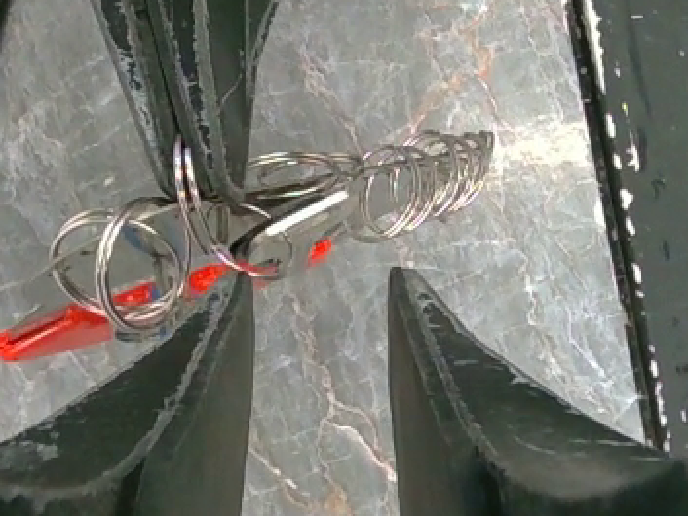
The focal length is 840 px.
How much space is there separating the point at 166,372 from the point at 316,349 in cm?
28.7

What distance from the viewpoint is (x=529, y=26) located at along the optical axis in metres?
0.387

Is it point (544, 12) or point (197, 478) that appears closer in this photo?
point (197, 478)

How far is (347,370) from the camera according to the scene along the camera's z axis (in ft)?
1.256

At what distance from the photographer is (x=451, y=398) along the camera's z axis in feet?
0.301

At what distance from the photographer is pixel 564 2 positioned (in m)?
0.392

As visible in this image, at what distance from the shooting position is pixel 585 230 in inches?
14.85

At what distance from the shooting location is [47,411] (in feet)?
1.294

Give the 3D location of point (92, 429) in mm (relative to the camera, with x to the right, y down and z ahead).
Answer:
(-24, 16, 83)

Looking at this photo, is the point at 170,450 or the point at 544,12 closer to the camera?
the point at 170,450

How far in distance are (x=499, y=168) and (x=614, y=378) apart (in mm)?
104

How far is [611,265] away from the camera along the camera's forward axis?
0.375 m

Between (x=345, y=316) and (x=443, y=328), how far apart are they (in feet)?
0.883

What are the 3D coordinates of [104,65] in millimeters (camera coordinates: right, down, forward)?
(-118, -95, 405)

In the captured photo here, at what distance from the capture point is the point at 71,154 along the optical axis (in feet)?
1.323

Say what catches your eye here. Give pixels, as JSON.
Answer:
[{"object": "red fob", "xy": [71, 331]}, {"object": "wire coil", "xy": [425, 182]}, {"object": "small silver key", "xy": [293, 226]}]

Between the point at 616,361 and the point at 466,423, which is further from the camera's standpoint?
the point at 616,361

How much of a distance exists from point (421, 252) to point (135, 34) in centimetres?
26.4
